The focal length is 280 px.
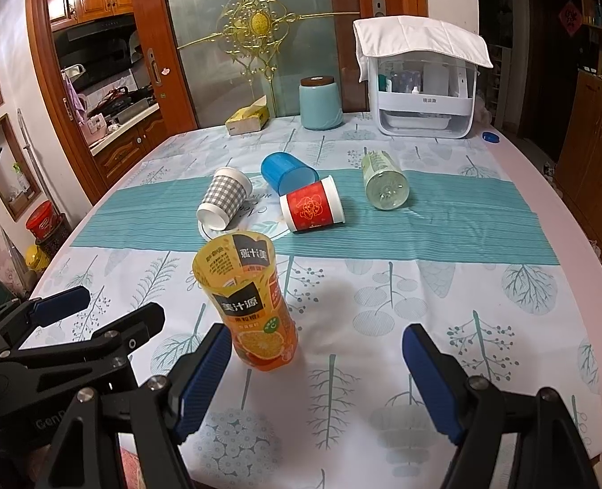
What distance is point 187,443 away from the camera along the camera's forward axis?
0.656ft

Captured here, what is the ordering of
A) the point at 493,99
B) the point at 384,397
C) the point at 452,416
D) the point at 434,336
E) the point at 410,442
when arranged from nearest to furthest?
1. the point at 452,416
2. the point at 410,442
3. the point at 384,397
4. the point at 434,336
5. the point at 493,99

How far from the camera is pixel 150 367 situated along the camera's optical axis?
0.866 ft

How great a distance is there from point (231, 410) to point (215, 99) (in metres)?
0.919

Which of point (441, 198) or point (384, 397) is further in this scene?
point (441, 198)

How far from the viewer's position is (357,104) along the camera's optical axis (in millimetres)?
776

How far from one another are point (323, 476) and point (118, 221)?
0.606 m

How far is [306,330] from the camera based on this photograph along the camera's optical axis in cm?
27.8

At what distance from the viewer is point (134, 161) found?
149.7 cm

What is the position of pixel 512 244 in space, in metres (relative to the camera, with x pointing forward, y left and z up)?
(0.310, -0.306, 0.003)

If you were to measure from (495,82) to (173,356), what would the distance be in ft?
10.921

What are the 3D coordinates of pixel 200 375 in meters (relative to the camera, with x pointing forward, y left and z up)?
(0.083, 0.036, -0.045)

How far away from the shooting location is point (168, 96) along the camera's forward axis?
80.7 centimetres

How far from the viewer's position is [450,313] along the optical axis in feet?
0.856

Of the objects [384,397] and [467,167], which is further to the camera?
[467,167]

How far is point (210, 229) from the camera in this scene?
0.430 meters

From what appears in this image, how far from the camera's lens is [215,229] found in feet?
1.390

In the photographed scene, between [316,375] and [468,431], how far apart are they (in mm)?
206

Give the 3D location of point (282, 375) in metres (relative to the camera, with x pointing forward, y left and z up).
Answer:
(0.245, 0.019, -0.128)

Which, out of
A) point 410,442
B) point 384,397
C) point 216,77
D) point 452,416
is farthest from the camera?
point 216,77

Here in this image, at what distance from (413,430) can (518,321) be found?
0.176m

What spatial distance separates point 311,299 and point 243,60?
79.9cm

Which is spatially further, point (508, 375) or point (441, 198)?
point (441, 198)
